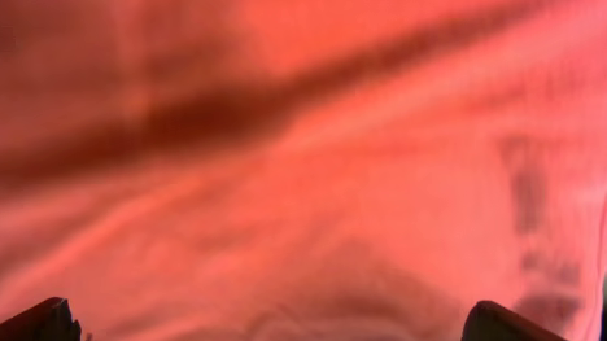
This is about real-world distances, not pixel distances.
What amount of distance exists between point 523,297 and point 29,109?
235mm

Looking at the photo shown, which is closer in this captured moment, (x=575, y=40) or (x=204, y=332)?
(x=575, y=40)

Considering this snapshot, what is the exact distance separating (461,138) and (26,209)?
0.205 metres

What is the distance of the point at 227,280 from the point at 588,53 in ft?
0.575

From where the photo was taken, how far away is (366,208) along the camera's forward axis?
0.182 m

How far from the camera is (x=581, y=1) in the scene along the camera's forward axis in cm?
13.6

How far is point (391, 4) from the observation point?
0.140 m

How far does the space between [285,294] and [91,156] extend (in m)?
0.115

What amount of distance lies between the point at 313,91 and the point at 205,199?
70mm

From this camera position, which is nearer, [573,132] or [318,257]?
[573,132]

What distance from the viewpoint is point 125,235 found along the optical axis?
203 mm

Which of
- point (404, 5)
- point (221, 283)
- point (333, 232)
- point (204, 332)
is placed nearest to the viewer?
point (404, 5)

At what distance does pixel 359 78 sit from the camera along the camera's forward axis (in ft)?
0.504

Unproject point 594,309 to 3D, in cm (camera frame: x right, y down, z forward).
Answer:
(12.9, 6.2, 19.7)

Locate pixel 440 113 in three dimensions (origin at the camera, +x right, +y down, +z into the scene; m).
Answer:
(0.050, -0.021, 0.158)

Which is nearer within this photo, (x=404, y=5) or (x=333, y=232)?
(x=404, y=5)

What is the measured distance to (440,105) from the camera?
0.513 feet

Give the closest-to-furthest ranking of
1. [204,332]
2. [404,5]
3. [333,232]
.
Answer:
1. [404,5]
2. [333,232]
3. [204,332]

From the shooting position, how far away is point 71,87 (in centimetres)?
16.5

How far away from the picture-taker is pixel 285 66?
6.06 inches

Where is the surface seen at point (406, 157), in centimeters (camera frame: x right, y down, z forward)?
(4.0, -0.5, 16.8)

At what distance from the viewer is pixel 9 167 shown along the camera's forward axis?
18.9cm

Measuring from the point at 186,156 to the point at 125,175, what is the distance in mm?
33
